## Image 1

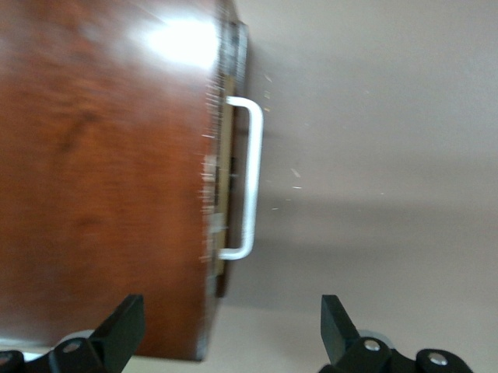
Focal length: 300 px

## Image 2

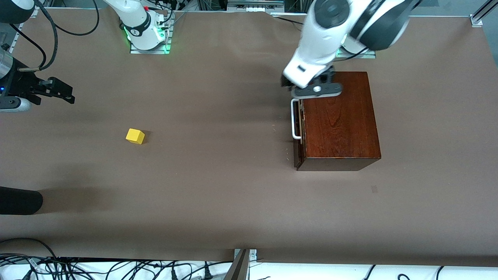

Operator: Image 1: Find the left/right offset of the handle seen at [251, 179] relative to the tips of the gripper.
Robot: 0.009 m right
